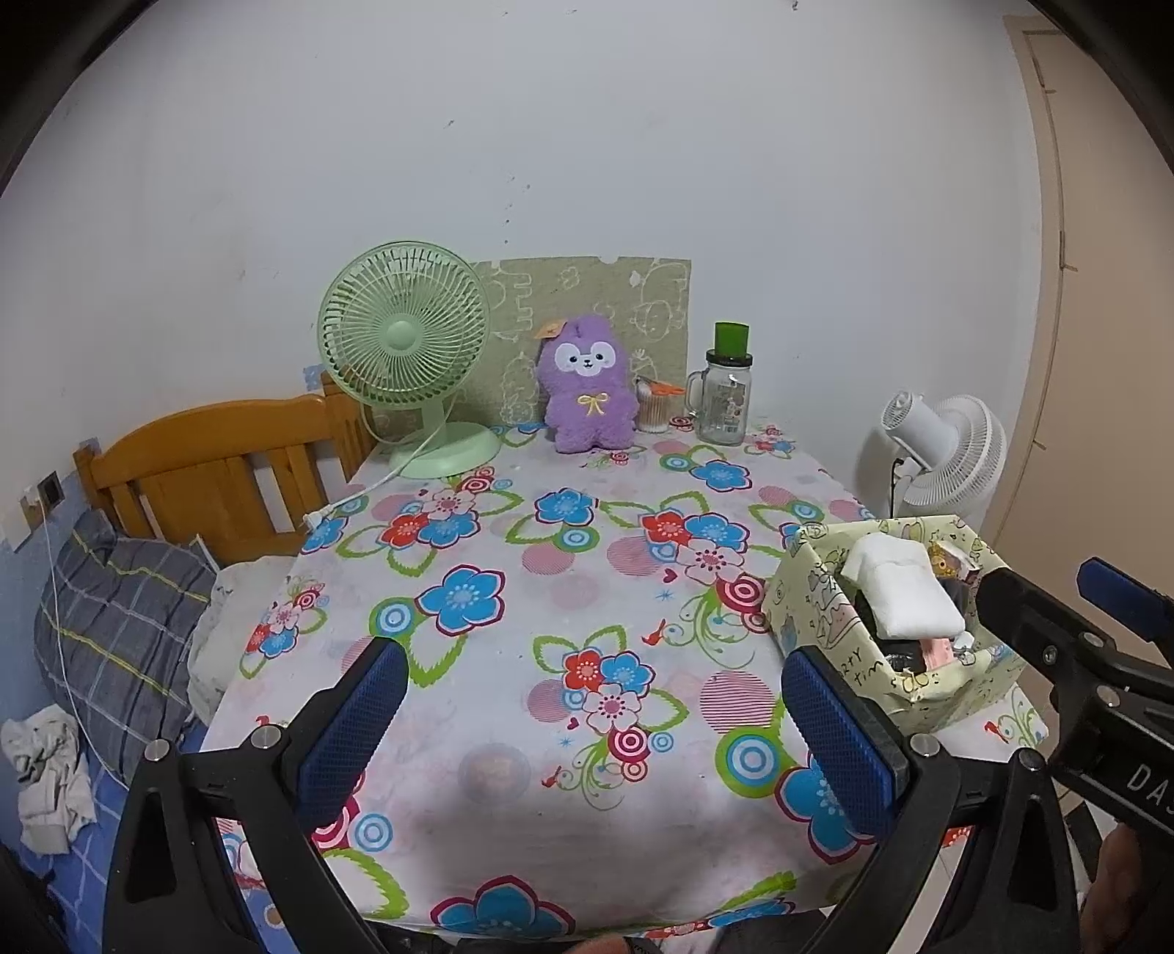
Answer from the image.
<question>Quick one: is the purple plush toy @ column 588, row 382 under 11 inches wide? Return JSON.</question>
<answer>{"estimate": true}</answer>
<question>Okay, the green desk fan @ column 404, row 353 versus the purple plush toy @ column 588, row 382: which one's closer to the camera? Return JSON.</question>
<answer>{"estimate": "green desk fan"}</answer>
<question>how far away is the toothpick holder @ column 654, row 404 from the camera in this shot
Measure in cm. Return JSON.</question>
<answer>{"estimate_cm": 70.1}</answer>
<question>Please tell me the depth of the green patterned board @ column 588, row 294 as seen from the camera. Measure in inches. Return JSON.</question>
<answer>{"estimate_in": 26.7}</answer>
